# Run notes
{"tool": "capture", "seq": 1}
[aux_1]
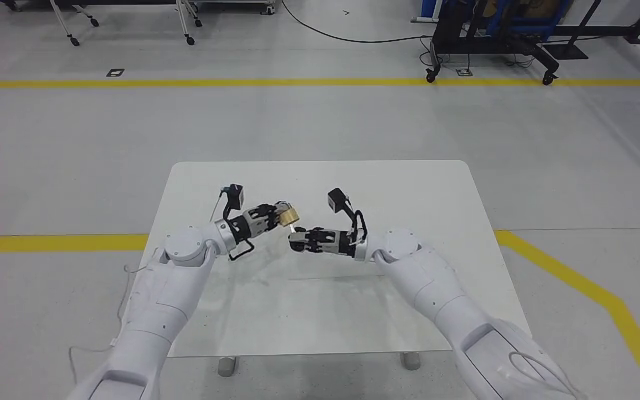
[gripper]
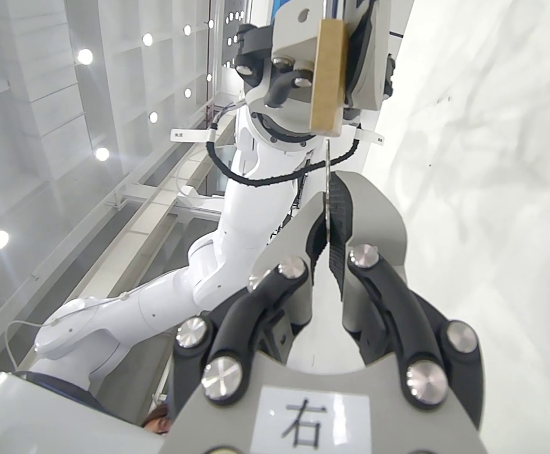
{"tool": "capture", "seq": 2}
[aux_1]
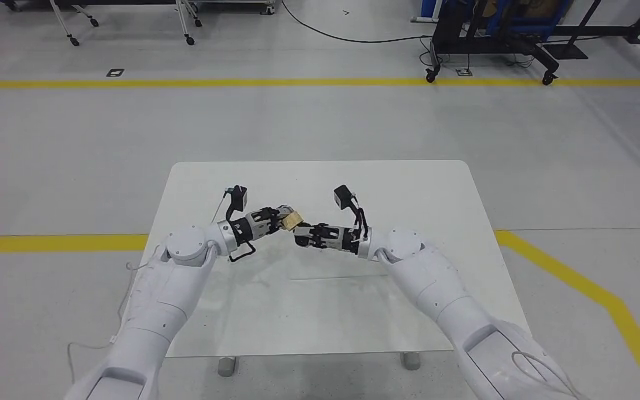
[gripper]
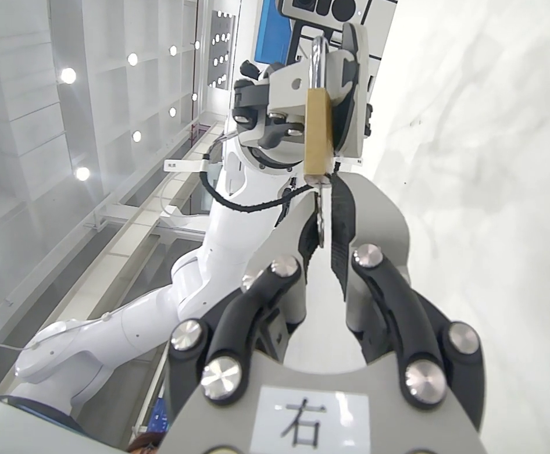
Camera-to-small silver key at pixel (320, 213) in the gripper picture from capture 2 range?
4.6 in

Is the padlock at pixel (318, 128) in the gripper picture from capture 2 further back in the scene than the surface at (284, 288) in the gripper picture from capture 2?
yes

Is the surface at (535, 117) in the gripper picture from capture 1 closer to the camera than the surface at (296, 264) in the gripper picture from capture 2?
no

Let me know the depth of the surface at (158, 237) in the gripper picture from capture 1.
184.8 in

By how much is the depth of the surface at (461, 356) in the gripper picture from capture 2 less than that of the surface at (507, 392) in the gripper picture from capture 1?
3.9 in

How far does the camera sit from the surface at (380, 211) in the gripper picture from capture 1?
3.9 in

